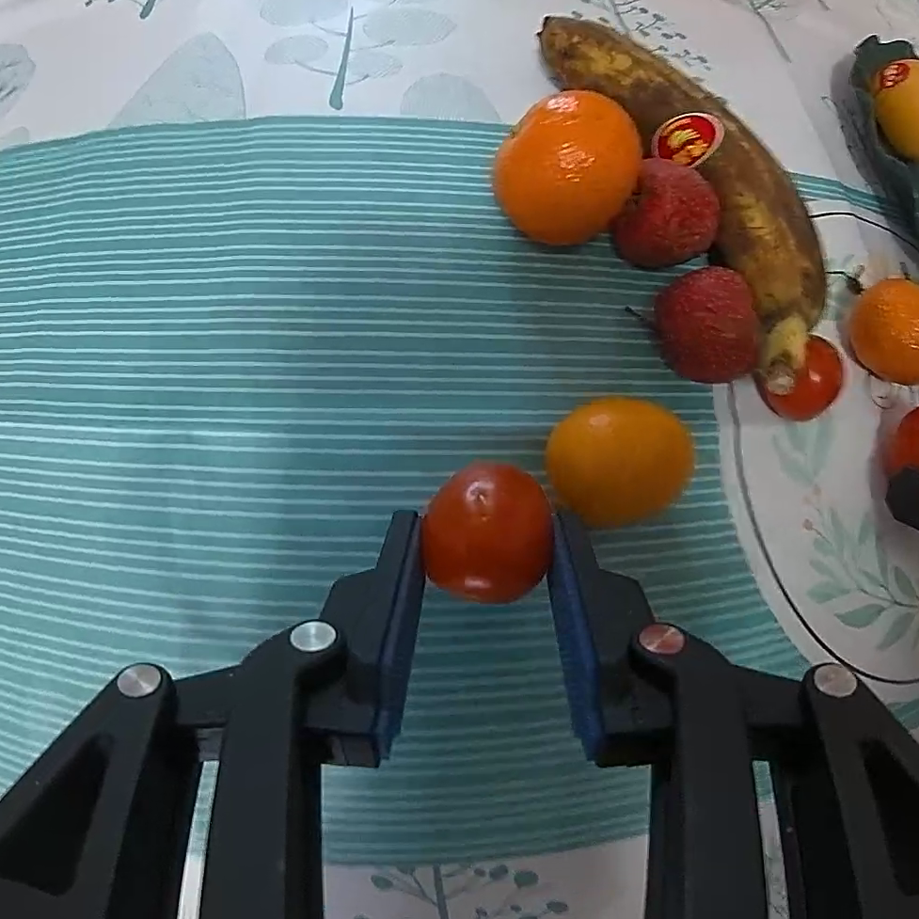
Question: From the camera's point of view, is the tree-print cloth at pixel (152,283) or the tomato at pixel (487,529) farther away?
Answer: The tree-print cloth

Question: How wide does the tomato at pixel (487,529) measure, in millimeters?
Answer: Roughly 26 mm

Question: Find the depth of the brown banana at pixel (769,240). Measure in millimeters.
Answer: Roughly 150 mm

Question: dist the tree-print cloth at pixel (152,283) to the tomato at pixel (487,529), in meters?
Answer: Roughly 0.124 m

